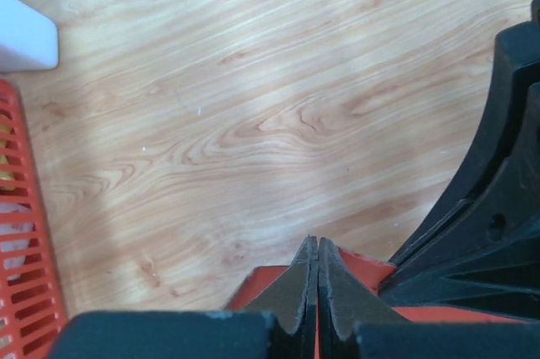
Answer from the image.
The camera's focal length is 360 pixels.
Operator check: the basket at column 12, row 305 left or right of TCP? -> Left.
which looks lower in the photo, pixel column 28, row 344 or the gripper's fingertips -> Pixel column 28, row 344.
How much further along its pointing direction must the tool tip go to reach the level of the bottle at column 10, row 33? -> 20.6 cm.
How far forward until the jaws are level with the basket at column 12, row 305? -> 3.5 cm.
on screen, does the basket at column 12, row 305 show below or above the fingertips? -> Below.
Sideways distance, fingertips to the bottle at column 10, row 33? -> Left 25.1 cm.
